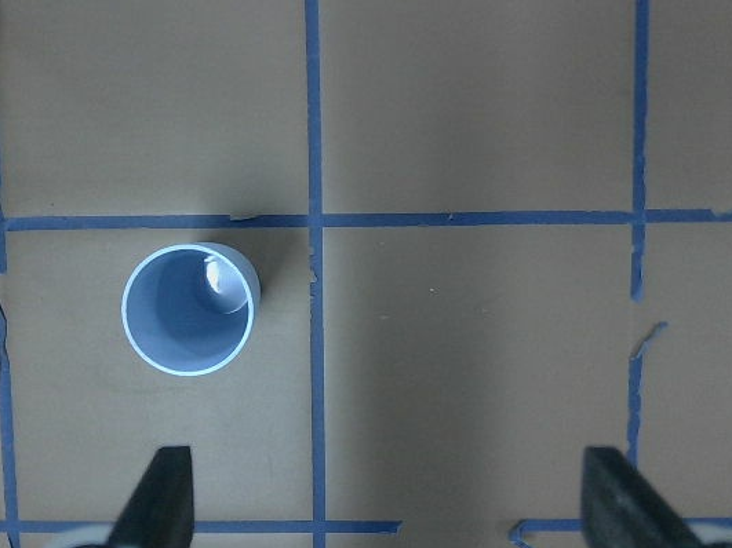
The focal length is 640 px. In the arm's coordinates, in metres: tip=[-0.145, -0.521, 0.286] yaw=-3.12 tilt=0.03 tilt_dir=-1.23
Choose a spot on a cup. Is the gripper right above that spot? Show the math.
Cup: pixel (189, 303)
Going straight down, the gripper lands at: (358, 275)
Error right in the picture ~ -0.125 m
Error up in the picture ~ -0.016 m
Picture right, in the arm's axes = (cos(yaw), sin(yaw)) = (cos(-3.12), sin(-3.12)) = (-1.000, -0.022)
Picture up, in the arm's axes = (-sin(yaw), cos(yaw)) = (0.022, -1.000)
Move = error right * picture right + error up * picture up = -0.125 * (-1.000, -0.022) + (-0.016) * (0.022, -1.000) = (0.125, 0.019) m
New position = tip + move = (-0.145, -0.521) + (0.125, 0.019) = (-0.020, -0.502) m
Distance to move = sqrt(0.125**2 + 0.019**2) = 0.126 m
Lined up (within 0.02 m)? 0.126 >= 0.02, so no
